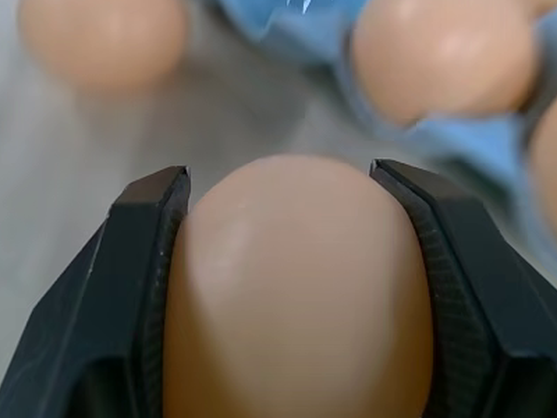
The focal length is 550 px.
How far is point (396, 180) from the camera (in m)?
0.092
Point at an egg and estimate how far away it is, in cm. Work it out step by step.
Location: (103, 21)
Edges: (18, 22), (188, 22)
Span in pixels = 188 - 18 = 170 px
Physical span ~ 4.6 cm
Distance = focal length * physical span / span in pixels = 550 * 4.6 / 170 = 14.9 cm
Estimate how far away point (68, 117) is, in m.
0.170
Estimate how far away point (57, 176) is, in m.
0.157
